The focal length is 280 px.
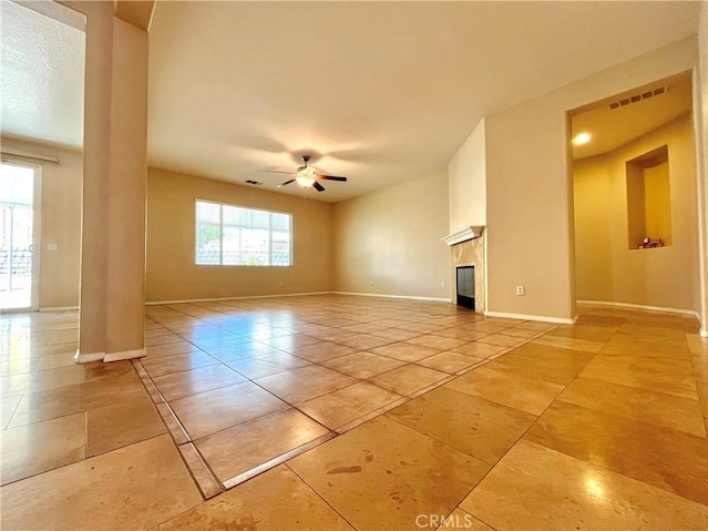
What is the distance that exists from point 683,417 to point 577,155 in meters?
5.51

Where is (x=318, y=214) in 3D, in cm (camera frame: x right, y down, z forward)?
(-111, -160, 886)

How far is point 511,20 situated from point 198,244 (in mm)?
6770

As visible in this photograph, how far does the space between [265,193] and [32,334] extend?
5.45 meters

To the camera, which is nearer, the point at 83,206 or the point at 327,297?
the point at 83,206

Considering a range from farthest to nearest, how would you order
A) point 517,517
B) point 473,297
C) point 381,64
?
point 473,297 → point 381,64 → point 517,517

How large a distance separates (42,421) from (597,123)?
634cm

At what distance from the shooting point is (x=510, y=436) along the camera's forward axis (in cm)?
109

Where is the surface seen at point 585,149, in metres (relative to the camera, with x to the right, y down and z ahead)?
(4.07, -2.04, 4.93)

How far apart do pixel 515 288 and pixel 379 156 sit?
3443mm

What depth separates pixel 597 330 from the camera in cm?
298

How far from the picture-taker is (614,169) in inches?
196

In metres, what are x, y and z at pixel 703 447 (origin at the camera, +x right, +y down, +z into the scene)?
(1.27, 0.66, 1.01)

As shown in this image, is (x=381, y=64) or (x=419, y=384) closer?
(x=419, y=384)

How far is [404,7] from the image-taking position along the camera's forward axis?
2335 mm

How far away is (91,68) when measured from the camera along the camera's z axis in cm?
214

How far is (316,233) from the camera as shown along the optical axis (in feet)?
28.8

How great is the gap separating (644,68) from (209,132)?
219 inches

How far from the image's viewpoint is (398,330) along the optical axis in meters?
3.13

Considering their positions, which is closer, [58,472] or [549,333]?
[58,472]

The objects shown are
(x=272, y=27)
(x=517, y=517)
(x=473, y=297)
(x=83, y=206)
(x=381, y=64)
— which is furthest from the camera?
(x=473, y=297)

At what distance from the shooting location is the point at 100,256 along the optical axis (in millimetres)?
2146

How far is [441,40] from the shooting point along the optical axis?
2.68 m
